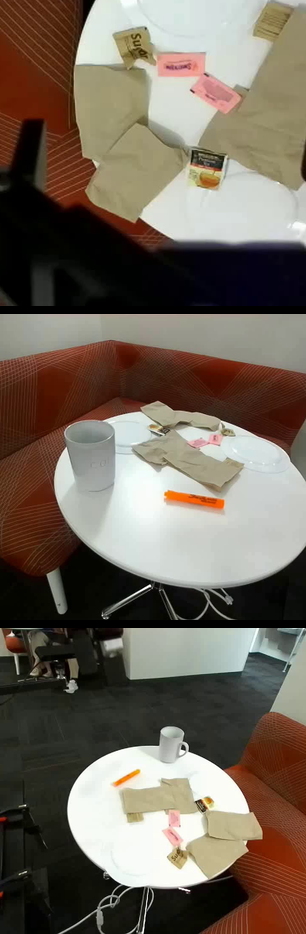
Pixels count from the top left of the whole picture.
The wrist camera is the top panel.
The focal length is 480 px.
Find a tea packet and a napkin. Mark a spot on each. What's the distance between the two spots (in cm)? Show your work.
Tea packet: at (207, 169), depth ≈ 70.0 cm
Napkin: at (305, 69), depth ≈ 61.4 cm
Gap in the image plane ≈ 17.6 cm
Depth gap = 70.0 - 61.4 = 8.6 cm
Straight-line distance = √(gap in the image plane² + depth gap²) = √(17.6² + 8.6²) = 19.6 cm
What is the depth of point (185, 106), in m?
0.674
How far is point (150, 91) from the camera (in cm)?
67.2
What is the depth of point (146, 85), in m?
0.666
